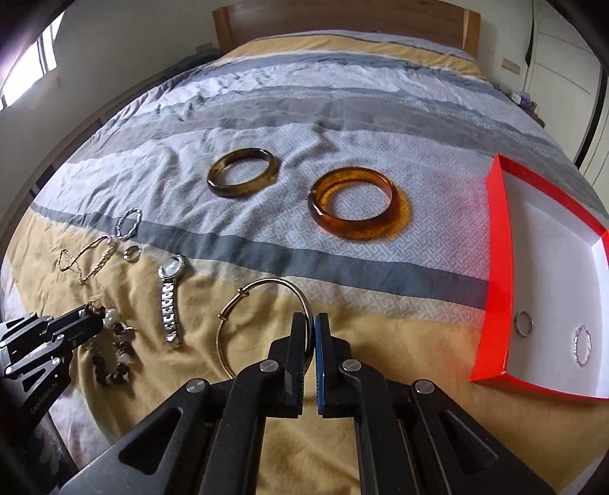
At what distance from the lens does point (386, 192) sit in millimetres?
186

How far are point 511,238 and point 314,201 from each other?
0.151 metres

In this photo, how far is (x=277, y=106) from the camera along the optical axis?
1.079ft

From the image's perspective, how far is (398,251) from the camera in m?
0.157

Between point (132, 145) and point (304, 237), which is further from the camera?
point (132, 145)

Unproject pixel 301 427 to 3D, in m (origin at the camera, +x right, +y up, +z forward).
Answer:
(-0.005, -0.090, 0.103)

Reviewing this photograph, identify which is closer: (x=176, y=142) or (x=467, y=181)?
(x=467, y=181)

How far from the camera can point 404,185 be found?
19.2 cm

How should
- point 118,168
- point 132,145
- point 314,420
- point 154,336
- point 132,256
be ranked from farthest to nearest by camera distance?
point 132,145, point 118,168, point 132,256, point 154,336, point 314,420

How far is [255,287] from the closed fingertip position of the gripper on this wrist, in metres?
0.050

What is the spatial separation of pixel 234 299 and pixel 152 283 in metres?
0.077

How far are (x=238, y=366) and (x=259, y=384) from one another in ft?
0.231

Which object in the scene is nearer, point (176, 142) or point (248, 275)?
point (248, 275)

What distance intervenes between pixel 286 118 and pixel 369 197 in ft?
0.635

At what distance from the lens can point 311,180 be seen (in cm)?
21.0

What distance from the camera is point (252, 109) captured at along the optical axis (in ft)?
1.075

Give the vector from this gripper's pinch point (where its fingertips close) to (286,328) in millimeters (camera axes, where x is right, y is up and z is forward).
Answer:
(-15, -6, 9)

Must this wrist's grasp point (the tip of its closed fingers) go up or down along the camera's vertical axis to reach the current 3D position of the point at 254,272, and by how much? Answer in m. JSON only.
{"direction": "up", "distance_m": 0.028}

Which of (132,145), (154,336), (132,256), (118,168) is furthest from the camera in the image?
(132,145)

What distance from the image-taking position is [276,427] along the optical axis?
4.10 inches

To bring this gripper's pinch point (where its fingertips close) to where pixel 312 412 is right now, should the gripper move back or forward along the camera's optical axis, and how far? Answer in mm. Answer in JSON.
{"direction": "back", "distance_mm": 21}

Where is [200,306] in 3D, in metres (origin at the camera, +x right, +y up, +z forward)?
(-0.077, -0.033, 0.150)

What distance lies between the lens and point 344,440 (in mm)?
97

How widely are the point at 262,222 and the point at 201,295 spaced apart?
0.075 meters

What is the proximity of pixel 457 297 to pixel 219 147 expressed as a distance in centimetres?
30.0

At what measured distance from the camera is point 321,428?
0.335 ft

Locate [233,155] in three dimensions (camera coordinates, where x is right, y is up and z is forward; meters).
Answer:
(-0.087, 0.119, 0.240)
